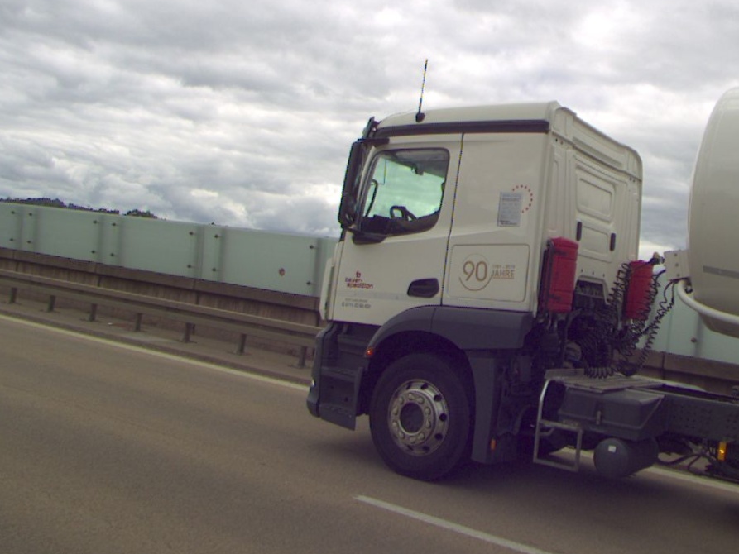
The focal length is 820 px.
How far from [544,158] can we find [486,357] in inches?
69.8

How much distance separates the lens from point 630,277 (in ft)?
21.4

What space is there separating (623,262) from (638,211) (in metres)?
1.04

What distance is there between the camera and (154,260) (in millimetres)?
16684

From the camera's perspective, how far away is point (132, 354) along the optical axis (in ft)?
41.2

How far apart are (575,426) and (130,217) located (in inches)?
494

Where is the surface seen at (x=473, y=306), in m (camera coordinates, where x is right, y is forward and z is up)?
(0.83, 6.36, -0.22)

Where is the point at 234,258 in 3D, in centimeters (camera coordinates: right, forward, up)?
(-240, 1522, 32)

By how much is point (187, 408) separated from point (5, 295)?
42.2ft

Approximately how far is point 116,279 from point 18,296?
10.9 feet

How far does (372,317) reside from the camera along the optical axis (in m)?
7.12

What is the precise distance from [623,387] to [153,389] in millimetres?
5653

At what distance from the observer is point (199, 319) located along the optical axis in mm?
13789

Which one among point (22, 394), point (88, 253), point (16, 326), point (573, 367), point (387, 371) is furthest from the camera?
point (88, 253)

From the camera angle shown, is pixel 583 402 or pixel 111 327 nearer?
pixel 583 402

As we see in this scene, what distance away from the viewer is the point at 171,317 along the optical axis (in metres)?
14.2

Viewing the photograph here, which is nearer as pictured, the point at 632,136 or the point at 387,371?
the point at 632,136

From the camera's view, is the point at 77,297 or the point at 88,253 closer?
the point at 77,297

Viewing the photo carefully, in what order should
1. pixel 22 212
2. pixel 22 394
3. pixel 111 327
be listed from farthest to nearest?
1. pixel 22 212
2. pixel 111 327
3. pixel 22 394

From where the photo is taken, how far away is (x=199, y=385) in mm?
10270

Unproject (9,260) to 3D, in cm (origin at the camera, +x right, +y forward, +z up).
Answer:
(-804, 1960, 36)

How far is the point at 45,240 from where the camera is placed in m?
19.0

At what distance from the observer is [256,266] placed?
15.0m
